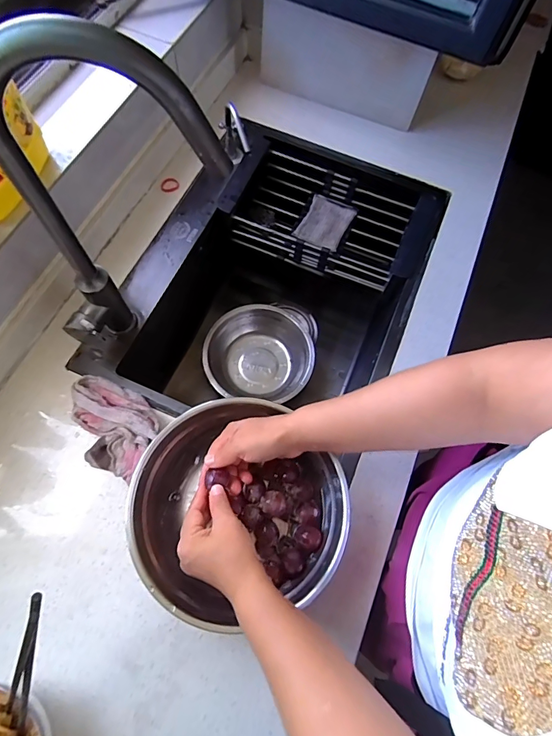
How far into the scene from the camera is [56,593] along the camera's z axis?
0.495 metres

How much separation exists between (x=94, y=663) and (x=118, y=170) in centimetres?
91.2

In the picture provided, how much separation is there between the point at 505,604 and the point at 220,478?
30.5 cm

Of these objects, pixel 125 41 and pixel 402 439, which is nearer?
pixel 125 41

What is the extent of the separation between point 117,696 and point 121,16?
3.282ft

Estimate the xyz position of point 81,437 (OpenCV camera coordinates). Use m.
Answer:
(-0.271, 0.098, 0.566)

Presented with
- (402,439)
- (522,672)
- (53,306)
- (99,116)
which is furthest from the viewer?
(53,306)

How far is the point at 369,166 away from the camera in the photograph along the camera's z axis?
788mm

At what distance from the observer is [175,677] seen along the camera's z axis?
18.76 inches

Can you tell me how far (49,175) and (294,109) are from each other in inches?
21.29

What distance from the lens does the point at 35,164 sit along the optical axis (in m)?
0.573

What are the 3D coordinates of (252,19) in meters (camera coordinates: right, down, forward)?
(-0.049, -0.714, 0.832)

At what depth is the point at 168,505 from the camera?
1.647 feet

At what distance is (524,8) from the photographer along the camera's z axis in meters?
0.565

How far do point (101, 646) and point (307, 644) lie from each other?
27.6 cm

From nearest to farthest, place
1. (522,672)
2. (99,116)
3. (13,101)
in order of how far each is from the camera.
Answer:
(522,672)
(13,101)
(99,116)

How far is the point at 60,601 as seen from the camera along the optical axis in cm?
49.4

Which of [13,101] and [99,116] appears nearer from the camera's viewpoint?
[13,101]

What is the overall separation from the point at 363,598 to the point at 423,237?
59.0cm

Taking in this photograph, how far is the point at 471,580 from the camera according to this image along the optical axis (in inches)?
10.71

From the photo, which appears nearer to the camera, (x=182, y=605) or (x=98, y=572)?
(x=182, y=605)

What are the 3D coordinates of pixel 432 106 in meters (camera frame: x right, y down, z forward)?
(0.379, -0.633, 0.986)

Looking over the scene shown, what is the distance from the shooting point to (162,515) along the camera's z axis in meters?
0.491
